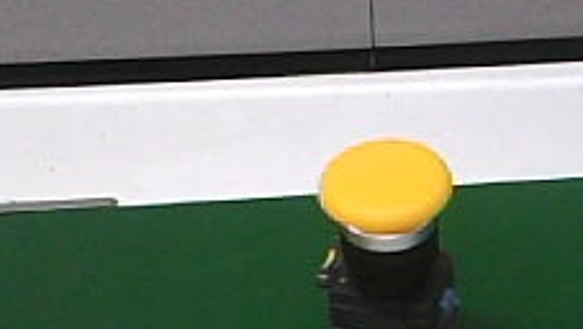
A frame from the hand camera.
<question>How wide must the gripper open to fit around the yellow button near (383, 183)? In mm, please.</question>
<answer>36 mm</answer>
